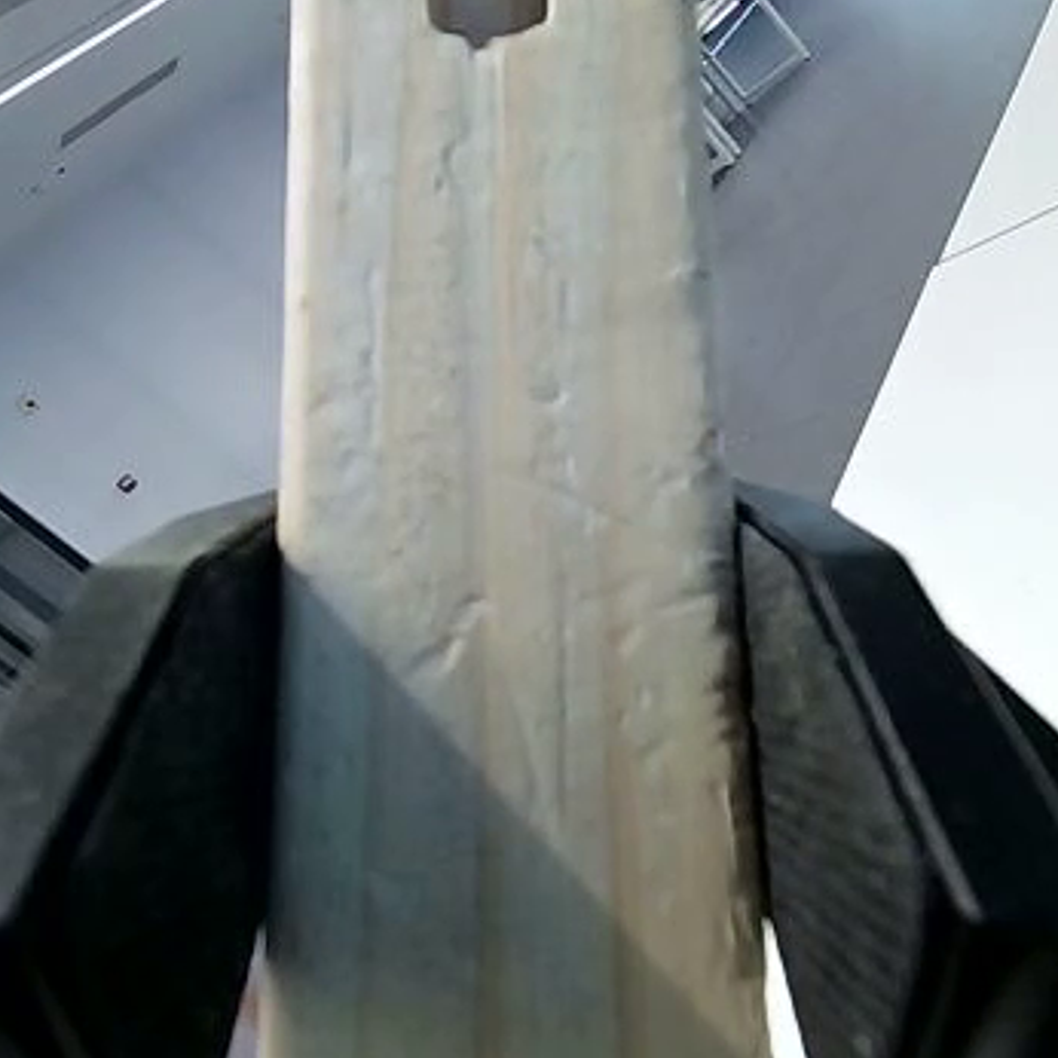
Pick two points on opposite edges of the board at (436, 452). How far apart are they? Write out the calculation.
Actual size ≈ 3.9 cm
Opposite edges: (282, 452), (717, 452)
Apparent size = 717 - 282 = 435 px
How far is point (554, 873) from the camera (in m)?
0.07
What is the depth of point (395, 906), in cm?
7.4
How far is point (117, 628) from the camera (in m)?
0.07
